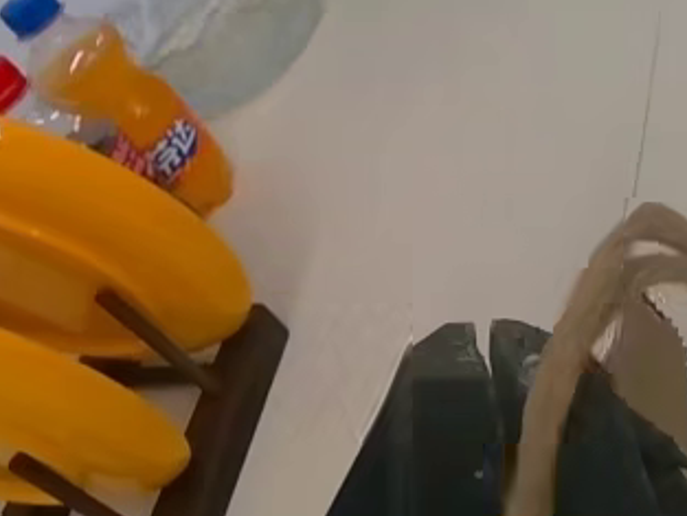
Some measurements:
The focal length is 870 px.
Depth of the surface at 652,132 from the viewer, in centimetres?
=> 39.4 cm
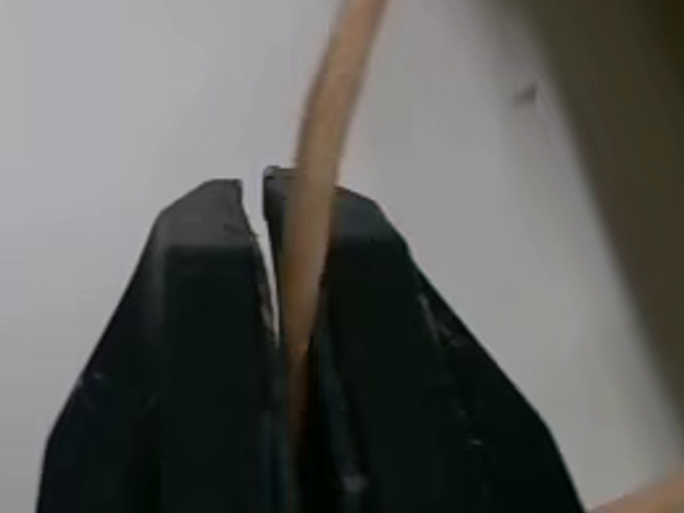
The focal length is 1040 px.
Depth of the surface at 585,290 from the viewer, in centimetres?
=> 16.0 cm
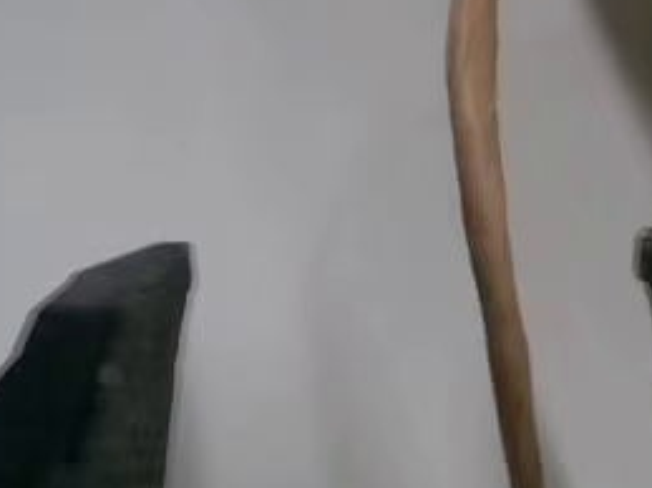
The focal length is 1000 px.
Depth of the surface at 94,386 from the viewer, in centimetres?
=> 7.2 cm
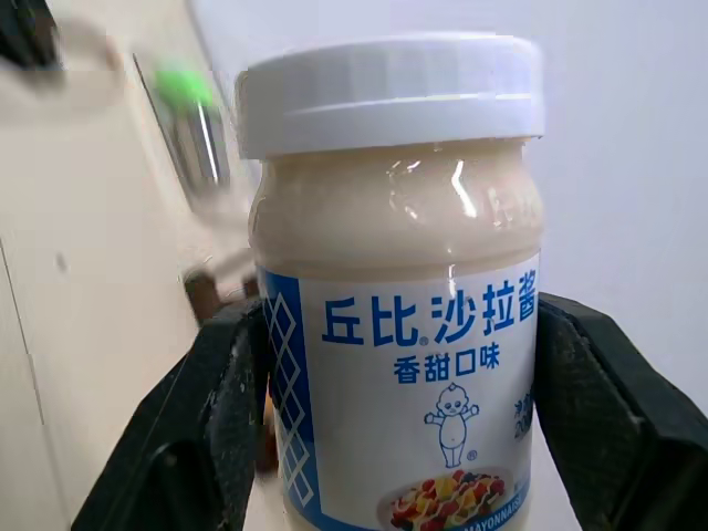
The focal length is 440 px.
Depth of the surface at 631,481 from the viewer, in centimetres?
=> 6.0 cm
